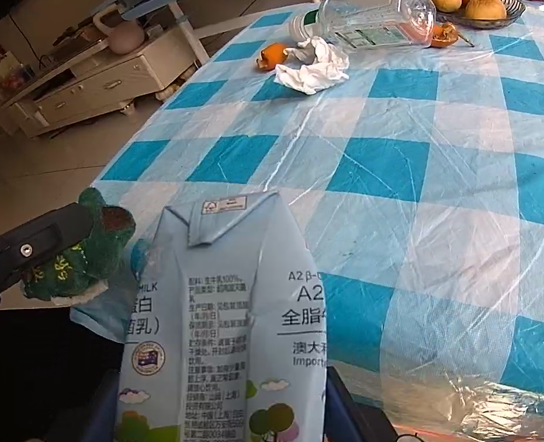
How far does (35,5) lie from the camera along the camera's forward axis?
1661 mm

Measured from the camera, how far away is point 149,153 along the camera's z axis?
1.030 feet

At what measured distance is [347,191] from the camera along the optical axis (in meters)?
0.199

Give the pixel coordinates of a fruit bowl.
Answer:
(481, 10)

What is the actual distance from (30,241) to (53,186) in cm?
168.3

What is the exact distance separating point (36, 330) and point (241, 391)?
35.5cm

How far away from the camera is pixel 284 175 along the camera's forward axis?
0.227 metres

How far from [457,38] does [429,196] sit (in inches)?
8.47

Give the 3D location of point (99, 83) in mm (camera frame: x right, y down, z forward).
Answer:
(-817, -721, 1554)

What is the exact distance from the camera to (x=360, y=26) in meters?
0.283

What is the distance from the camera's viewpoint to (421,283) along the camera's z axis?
144 millimetres

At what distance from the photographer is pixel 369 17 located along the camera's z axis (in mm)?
267

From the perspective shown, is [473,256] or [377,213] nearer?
[473,256]

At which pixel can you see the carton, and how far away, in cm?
(221,410), 8.2 cm

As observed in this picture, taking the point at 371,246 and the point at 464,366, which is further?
the point at 371,246

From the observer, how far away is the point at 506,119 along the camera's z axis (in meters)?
0.203

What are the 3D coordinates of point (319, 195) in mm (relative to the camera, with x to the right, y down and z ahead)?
(27, -15, 204)

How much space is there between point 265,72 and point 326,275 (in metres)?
0.267

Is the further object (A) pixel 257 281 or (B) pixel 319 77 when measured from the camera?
(B) pixel 319 77
